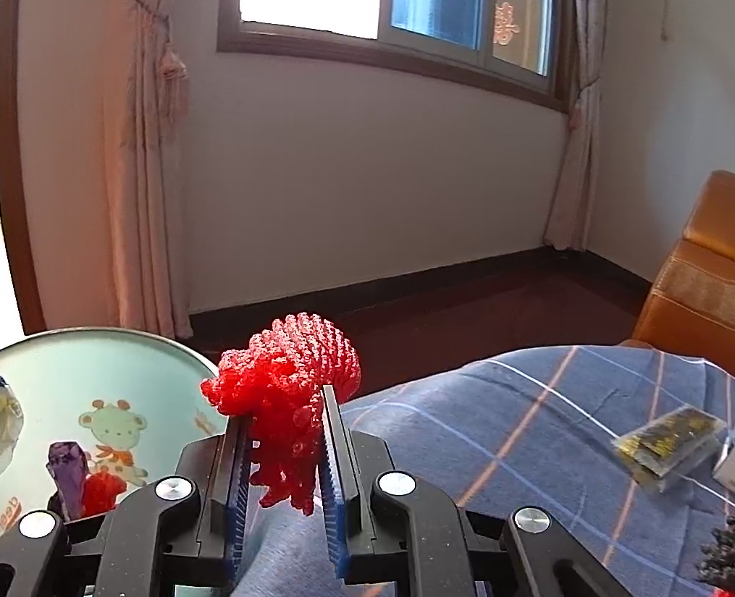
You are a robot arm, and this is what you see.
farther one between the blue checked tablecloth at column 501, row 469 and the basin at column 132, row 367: the basin
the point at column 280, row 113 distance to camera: 1140 mm
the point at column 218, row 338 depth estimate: 1296 mm
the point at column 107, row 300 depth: 1011 mm
